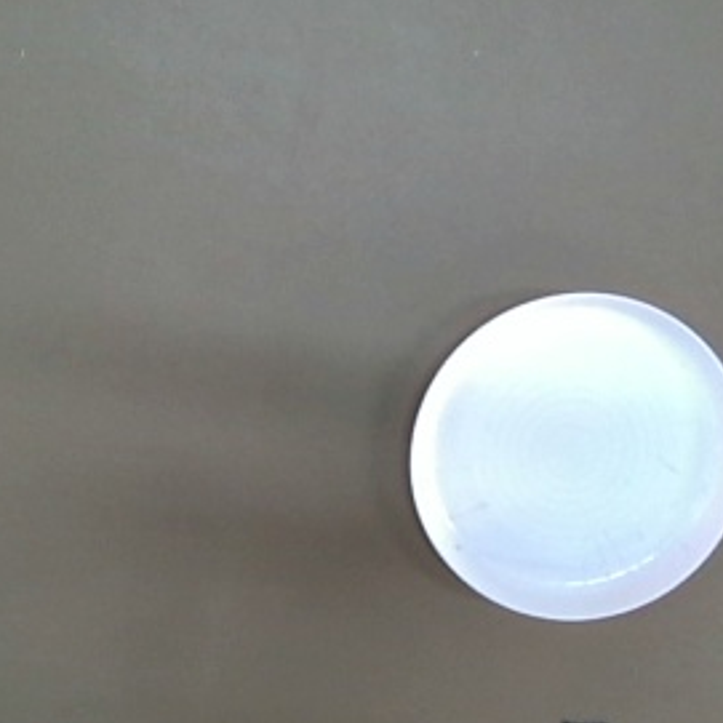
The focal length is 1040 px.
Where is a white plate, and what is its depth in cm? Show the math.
Pixel: (580, 441)
Opposite edges: (578, 294), (578, 620)
Apparent span = 620 - 294 = 326 px
Physical span ≈ 18.6 cm
Distance from the camera = focal length × physical span / apparent span = 1040 × 18.6 / 326 = 59.3 cm
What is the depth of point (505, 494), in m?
0.584
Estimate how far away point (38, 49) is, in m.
0.549
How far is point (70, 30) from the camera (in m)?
0.547
